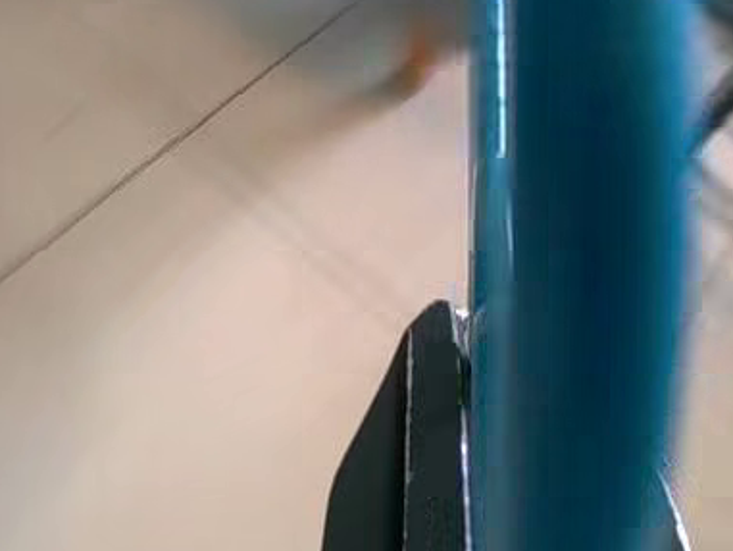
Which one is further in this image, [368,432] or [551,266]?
[368,432]

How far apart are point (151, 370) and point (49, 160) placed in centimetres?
24.3

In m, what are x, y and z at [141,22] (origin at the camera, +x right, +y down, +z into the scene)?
(-0.253, -0.286, 0.870)

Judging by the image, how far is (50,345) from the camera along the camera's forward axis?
778 mm

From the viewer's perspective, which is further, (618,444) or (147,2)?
(147,2)

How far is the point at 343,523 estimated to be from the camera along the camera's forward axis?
0.076m

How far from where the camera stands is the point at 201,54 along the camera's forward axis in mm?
870

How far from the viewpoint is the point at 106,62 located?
848 millimetres

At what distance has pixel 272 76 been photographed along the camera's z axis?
878 mm

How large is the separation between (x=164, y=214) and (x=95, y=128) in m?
0.121

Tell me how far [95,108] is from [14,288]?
20.1cm

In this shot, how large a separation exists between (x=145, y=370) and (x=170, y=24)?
1.273 feet

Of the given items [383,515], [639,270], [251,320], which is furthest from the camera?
[251,320]

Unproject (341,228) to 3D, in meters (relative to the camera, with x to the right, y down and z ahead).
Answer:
(-0.027, -0.053, 0.829)

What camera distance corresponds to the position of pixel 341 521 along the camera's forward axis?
76 millimetres

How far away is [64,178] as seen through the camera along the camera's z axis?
81.3 cm

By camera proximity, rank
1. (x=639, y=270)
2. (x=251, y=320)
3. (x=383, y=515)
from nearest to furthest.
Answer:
(x=639, y=270) → (x=383, y=515) → (x=251, y=320)

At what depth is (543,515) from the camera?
0.061 m

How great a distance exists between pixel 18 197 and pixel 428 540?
82.2 centimetres

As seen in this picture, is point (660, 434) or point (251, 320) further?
point (251, 320)

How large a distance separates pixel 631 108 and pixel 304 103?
847 mm

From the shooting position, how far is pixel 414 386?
86 mm

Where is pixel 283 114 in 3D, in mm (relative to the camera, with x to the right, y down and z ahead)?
(-93, -181, 863)
